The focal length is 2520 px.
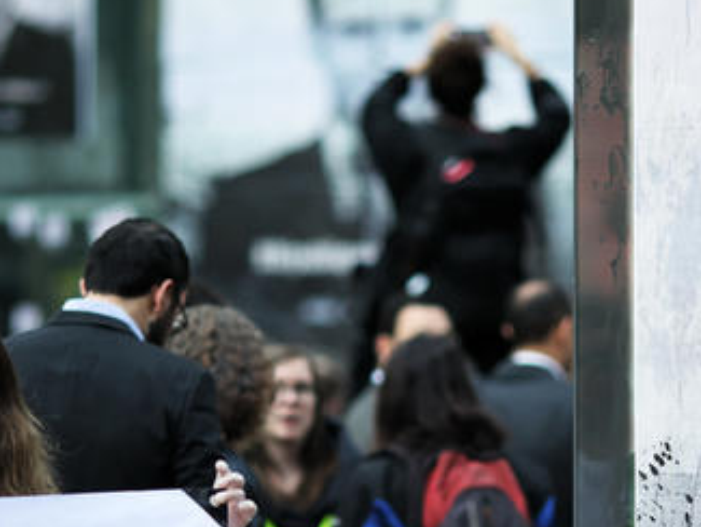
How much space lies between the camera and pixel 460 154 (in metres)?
9.50

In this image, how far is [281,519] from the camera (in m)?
7.57

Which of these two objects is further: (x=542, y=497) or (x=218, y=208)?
(x=218, y=208)

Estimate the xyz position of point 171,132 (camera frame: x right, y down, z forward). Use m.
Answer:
(-1.47, -1.07, 20.81)

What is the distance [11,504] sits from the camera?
16.3 feet

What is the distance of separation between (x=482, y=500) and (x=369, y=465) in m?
0.37

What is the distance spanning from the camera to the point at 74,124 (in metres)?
20.9

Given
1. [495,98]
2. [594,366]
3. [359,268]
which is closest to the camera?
[594,366]

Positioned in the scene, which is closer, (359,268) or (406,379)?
(406,379)

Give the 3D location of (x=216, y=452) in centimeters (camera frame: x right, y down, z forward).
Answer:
(-31, 44, 592)

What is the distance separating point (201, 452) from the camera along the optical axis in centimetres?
588

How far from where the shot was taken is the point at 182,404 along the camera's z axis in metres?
5.87

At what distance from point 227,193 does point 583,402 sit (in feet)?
50.3

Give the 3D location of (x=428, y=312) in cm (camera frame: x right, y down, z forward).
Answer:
(26, 16, 850)

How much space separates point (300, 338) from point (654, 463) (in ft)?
49.2

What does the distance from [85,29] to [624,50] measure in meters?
16.1

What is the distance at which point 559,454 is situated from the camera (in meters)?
8.00

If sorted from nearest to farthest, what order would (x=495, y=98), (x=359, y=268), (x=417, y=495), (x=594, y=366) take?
1. (x=594, y=366)
2. (x=417, y=495)
3. (x=359, y=268)
4. (x=495, y=98)

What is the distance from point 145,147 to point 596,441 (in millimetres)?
15730

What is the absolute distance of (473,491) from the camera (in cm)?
700

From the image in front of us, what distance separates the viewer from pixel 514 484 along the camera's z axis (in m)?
7.10

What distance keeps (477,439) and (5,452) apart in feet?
7.61
